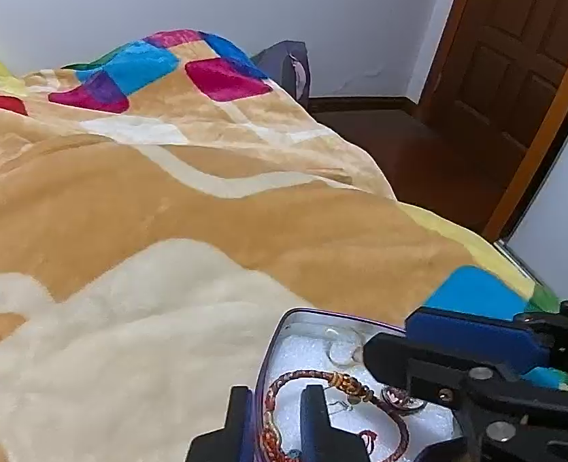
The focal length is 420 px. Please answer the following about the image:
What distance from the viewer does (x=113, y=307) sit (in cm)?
20.0

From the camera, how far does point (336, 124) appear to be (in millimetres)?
1843

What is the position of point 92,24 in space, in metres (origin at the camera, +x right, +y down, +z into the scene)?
(-0.592, -0.678, 1.118)

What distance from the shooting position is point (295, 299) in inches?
8.84

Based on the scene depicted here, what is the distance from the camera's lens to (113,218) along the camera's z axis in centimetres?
23.3

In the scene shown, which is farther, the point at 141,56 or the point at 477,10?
the point at 477,10

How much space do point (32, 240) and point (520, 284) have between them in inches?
12.92

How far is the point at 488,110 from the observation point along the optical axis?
5.693 feet

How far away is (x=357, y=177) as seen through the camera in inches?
20.48

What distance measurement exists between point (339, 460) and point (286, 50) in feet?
4.721

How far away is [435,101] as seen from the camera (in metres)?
1.996

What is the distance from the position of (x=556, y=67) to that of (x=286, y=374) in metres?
1.825

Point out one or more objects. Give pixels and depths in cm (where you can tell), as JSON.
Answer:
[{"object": "purple heart-shaped tin", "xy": [318, 319], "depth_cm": 18.7}, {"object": "red braided bracelet", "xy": [313, 377]}]

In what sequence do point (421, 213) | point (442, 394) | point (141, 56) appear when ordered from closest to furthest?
point (442, 394), point (421, 213), point (141, 56)

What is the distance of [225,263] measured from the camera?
237 mm

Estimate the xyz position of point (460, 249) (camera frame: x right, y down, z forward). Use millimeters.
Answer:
(126, 10, 281)

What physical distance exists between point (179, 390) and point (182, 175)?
0.149 meters

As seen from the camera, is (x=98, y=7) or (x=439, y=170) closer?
(x=98, y=7)
